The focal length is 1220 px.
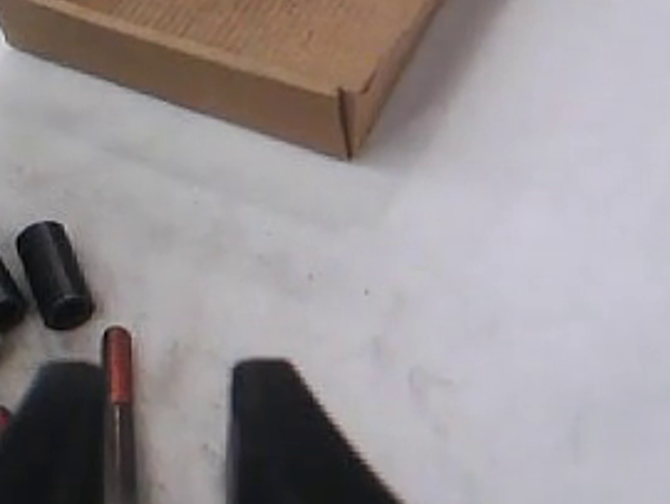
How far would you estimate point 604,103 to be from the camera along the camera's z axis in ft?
1.422

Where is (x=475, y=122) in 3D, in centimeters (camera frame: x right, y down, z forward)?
(4.9, -4.5, 43.2)

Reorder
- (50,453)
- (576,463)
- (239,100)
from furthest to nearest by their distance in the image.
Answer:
1. (239,100)
2. (576,463)
3. (50,453)

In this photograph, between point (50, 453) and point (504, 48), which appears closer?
point (50, 453)

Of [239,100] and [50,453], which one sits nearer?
[50,453]

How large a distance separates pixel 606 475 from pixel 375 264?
0.093m

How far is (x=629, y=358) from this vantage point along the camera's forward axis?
382 millimetres

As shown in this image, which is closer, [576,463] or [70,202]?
[576,463]

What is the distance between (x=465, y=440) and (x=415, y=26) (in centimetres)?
14.5

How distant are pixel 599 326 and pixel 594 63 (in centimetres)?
10.4

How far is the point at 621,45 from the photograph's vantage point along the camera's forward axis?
1.463ft

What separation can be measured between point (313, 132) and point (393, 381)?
8.9cm

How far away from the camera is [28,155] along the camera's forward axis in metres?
0.436

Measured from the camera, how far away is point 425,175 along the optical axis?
16.62 inches

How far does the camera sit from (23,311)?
0.398m

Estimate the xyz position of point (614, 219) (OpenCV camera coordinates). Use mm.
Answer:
(88, -11, 408)

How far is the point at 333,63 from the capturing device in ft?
1.472

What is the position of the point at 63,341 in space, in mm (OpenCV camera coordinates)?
(-88, 30, 395)

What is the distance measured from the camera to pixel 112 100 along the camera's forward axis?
447 millimetres

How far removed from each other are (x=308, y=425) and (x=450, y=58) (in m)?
0.358

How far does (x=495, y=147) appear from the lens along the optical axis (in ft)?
1.398

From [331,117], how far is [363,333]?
0.071 metres

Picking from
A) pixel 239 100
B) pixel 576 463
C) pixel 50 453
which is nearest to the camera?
pixel 50 453
